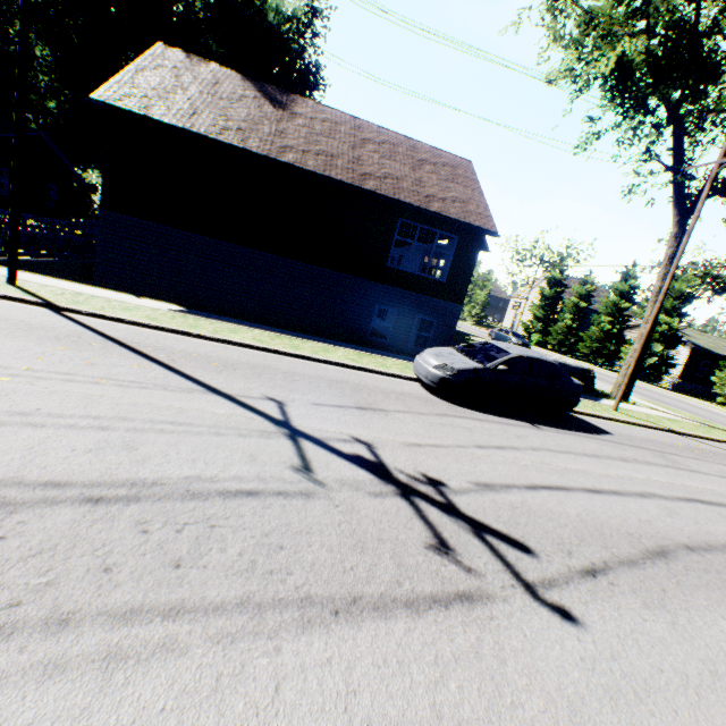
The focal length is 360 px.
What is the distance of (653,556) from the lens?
4457mm

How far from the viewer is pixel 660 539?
493 cm

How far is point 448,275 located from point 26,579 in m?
16.5

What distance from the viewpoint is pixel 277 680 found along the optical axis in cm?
206

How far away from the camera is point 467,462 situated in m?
5.78

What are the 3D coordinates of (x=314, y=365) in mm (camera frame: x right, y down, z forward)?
(-1236, 73, 9305)

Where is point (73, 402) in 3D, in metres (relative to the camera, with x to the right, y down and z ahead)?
(-3.56, 0.48, 4.46)

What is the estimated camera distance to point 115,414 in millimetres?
4414

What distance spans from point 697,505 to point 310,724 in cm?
784

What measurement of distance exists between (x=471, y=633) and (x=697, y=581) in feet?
11.1

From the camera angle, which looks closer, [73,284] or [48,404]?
[48,404]

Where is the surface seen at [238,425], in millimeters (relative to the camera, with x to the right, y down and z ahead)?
(-1694, 858, 4949)

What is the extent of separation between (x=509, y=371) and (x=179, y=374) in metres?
7.76

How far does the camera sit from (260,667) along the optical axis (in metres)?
2.10

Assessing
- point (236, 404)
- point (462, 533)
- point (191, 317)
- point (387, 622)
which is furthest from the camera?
point (191, 317)

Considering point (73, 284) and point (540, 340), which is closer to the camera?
point (73, 284)

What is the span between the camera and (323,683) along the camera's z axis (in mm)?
2105

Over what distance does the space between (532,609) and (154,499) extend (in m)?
3.41

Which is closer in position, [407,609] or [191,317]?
[407,609]

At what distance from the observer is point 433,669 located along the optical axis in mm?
2375

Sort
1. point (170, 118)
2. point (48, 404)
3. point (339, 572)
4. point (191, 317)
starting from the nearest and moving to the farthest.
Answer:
1. point (339, 572)
2. point (48, 404)
3. point (191, 317)
4. point (170, 118)

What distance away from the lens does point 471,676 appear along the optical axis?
240cm

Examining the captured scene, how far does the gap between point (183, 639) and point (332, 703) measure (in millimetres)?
941
